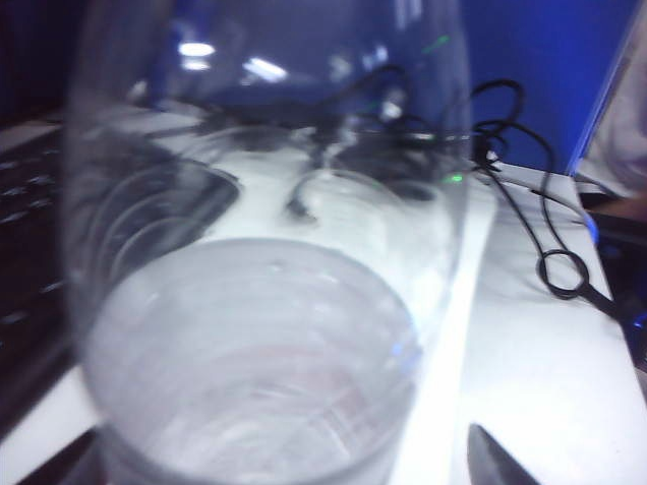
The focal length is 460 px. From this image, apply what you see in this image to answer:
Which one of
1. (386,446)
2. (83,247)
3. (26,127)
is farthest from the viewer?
(26,127)

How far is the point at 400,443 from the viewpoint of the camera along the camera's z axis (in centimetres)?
21.5

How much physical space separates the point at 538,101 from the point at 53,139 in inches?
20.77

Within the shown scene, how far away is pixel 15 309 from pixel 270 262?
0.450ft

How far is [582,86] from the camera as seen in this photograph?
55.0cm

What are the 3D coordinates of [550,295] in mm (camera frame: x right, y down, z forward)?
(176, 41, 356)

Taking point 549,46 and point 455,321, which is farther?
point 549,46

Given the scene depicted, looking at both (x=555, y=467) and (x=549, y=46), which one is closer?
(x=555, y=467)

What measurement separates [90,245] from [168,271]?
0.179ft

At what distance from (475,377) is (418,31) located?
436 mm

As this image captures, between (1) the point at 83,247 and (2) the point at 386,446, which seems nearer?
(2) the point at 386,446

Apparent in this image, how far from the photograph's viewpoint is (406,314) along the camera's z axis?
28.1 cm

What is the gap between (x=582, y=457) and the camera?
239 mm

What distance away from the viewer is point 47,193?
0.31 meters

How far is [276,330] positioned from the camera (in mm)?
255

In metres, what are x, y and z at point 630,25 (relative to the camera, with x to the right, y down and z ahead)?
(0.340, -0.241, 0.506)

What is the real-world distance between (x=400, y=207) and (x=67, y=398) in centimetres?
27.5

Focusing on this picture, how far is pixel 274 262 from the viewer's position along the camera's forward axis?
30.1cm

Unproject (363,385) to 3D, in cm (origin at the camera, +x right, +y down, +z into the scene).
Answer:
(2.0, 7.3, 23.3)

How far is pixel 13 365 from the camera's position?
206 millimetres

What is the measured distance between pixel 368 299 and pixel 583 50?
1.465ft

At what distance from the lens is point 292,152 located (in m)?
0.46

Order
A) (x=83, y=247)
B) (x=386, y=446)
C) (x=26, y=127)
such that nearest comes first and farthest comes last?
(x=386, y=446) → (x=83, y=247) → (x=26, y=127)
